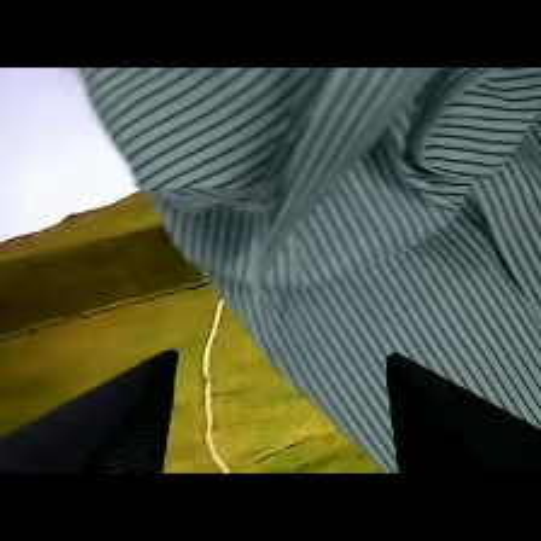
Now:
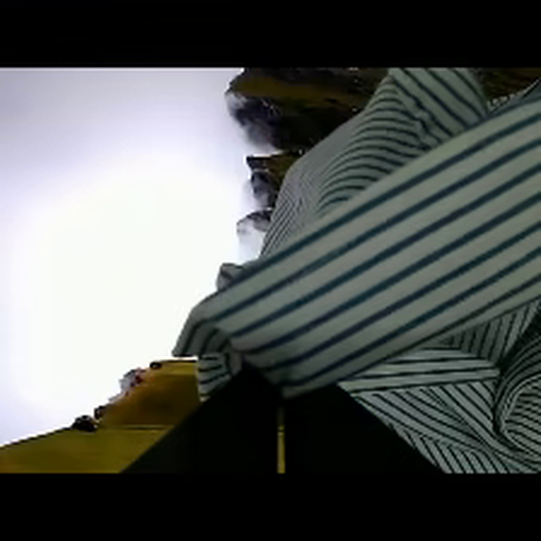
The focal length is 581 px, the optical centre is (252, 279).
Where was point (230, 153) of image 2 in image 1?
out of view
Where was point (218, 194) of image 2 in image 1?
out of view
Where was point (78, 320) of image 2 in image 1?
out of view
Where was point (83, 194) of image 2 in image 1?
out of view
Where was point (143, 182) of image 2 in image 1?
out of view
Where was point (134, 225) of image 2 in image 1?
out of view
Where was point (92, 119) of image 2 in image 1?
out of view
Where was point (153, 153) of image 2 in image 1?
out of view
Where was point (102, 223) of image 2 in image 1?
out of view
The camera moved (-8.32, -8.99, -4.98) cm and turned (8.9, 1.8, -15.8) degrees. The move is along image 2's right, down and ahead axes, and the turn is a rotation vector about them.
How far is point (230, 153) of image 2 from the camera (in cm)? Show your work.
Match in image 1: out of view, so can't triangulate
Depth by eye ≈ 42.7 cm
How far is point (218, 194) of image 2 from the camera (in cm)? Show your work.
Match in image 1: out of view, so can't triangulate
Depth by eye ≈ 42.2 cm
